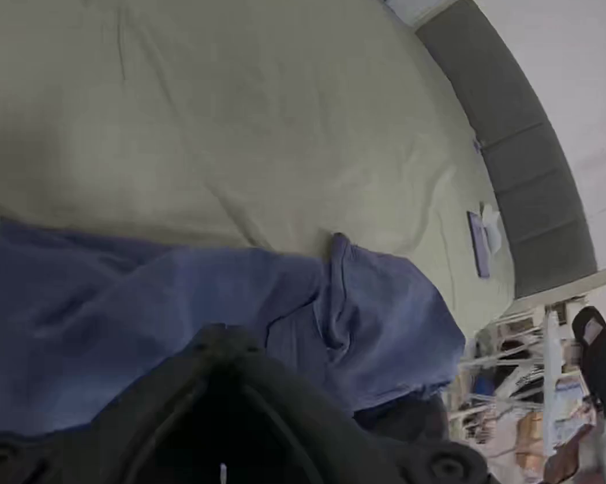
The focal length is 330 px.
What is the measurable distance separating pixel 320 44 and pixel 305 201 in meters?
0.276

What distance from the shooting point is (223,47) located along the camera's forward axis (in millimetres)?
253

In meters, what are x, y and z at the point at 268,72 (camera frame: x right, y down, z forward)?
(-0.029, -0.167, 0.294)

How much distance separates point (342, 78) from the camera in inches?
16.58

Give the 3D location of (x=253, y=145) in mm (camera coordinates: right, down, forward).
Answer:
(-38, -77, 250)

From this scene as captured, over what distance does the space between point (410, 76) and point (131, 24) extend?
28.16 inches

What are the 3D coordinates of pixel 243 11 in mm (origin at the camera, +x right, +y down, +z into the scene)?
(-55, -255, 298)

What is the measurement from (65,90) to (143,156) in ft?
0.213

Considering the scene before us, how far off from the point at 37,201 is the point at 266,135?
7.39 inches

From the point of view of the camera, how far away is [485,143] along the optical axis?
3.180ft

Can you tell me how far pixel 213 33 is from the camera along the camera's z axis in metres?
0.250

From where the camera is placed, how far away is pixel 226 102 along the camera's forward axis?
23.9 cm

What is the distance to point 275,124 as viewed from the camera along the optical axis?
27.8 cm

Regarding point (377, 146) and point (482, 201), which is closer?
point (377, 146)

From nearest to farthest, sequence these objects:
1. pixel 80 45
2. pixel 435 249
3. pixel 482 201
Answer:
pixel 80 45 < pixel 435 249 < pixel 482 201

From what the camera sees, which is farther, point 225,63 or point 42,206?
point 225,63

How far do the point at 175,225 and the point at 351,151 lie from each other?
24.8cm

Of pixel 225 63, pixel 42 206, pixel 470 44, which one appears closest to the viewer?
pixel 42 206

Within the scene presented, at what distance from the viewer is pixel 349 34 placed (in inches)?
20.70

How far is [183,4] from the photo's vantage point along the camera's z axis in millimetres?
231

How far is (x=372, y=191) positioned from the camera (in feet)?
1.266

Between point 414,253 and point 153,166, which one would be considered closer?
point 153,166

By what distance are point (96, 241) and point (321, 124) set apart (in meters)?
0.264
